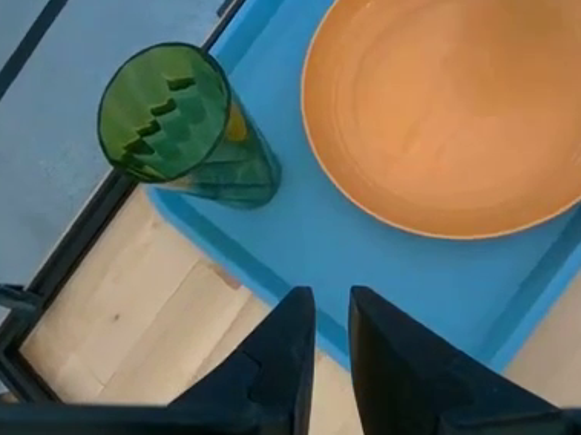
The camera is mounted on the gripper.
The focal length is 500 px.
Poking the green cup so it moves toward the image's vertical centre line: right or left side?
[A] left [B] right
[A]
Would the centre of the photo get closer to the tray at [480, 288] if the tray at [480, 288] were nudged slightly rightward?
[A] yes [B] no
[B]
